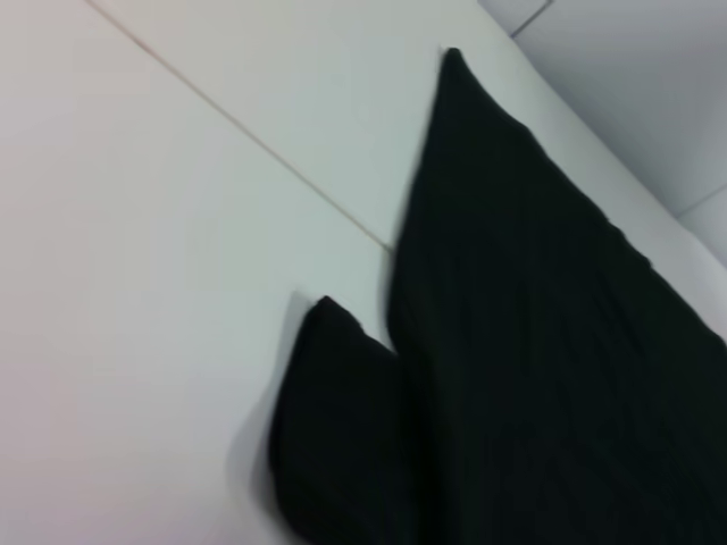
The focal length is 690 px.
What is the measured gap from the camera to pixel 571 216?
0.614 m

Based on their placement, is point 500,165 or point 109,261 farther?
point 500,165

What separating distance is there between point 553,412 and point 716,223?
0.700 meters

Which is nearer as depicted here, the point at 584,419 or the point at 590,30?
the point at 584,419

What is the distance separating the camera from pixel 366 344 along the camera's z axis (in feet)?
0.986

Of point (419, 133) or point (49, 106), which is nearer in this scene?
point (49, 106)

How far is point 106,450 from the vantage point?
0.192m

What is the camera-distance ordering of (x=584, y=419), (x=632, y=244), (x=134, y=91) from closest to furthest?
(x=134, y=91) < (x=584, y=419) < (x=632, y=244)

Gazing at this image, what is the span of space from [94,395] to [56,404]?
0.039 feet

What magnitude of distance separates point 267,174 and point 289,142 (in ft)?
0.120

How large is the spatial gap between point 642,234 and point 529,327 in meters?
0.410

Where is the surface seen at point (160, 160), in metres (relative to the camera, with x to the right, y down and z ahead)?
(-0.077, -0.046, 0.275)

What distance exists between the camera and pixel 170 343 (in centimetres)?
22.8

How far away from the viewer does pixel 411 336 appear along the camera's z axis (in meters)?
0.328

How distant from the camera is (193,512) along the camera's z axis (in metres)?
0.200

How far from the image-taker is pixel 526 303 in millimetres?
444

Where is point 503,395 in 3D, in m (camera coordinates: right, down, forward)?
(0.076, 0.061, 0.357)

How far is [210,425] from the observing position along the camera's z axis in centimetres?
22.1

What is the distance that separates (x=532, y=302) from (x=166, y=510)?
30.9cm

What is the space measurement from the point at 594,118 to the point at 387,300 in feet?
2.215

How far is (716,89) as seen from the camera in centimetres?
85.4

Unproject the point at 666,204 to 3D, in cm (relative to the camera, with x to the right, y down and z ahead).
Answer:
(42.2, -9.7, 95.1)

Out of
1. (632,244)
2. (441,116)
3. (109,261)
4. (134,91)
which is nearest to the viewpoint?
(109,261)
